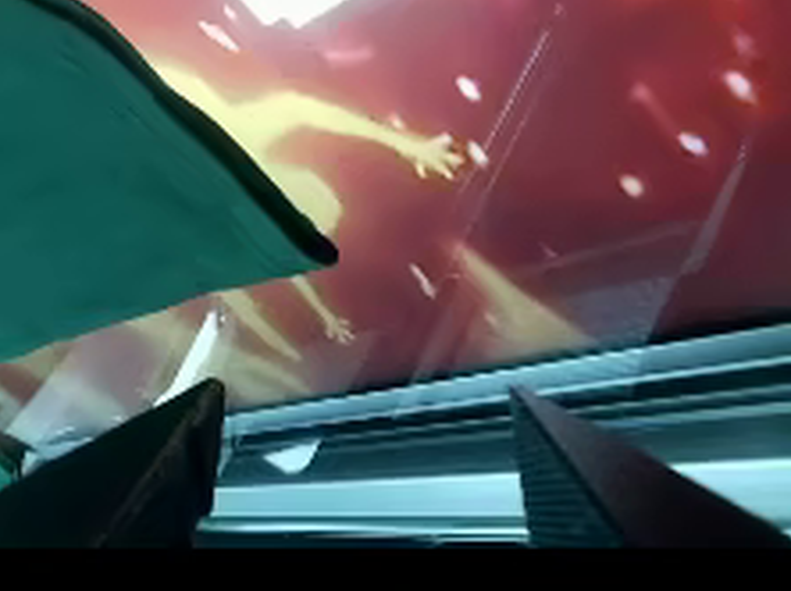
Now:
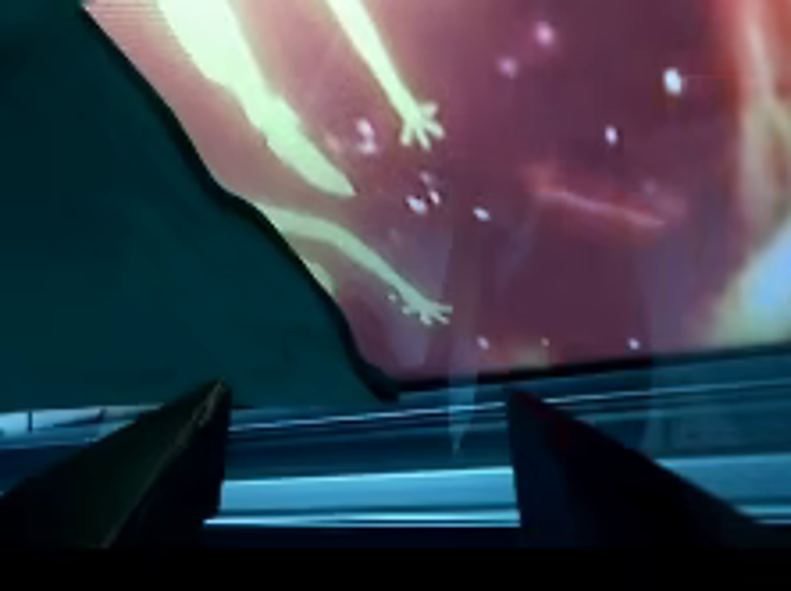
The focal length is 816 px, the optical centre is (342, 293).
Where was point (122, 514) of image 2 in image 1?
on the gripper
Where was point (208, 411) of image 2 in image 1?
on the gripper
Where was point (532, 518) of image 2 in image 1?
on the gripper
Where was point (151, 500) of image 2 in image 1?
on the gripper
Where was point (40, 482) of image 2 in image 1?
on the gripper
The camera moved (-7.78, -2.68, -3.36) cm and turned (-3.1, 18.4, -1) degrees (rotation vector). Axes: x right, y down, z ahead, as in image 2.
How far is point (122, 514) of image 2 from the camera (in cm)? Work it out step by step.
Match in image 1: it moves with the camera, so can't triangulate
Depth by eye ≈ 12.6 cm
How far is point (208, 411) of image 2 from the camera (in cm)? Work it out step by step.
Match in image 1: it moves with the camera, so can't triangulate
Depth by eye ≈ 15.5 cm
